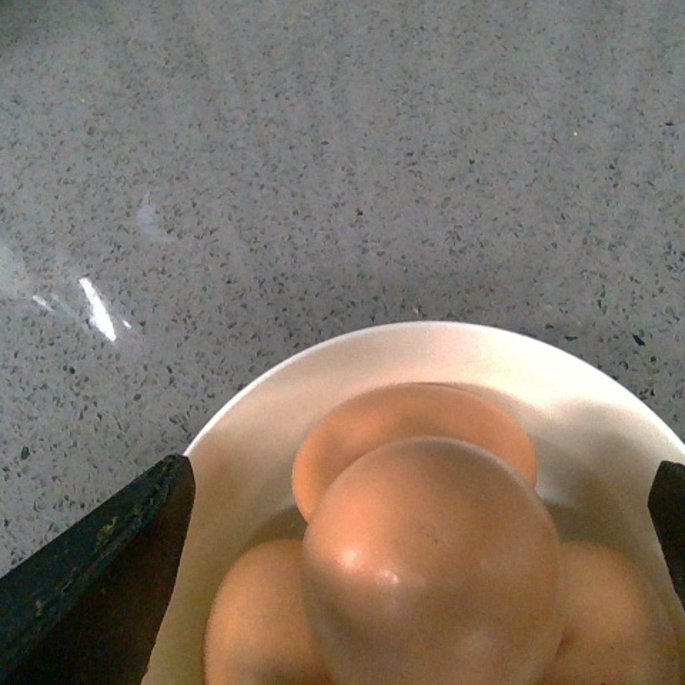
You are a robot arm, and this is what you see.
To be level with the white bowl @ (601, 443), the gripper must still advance 26 millimeters.
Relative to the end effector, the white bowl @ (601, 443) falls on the right.
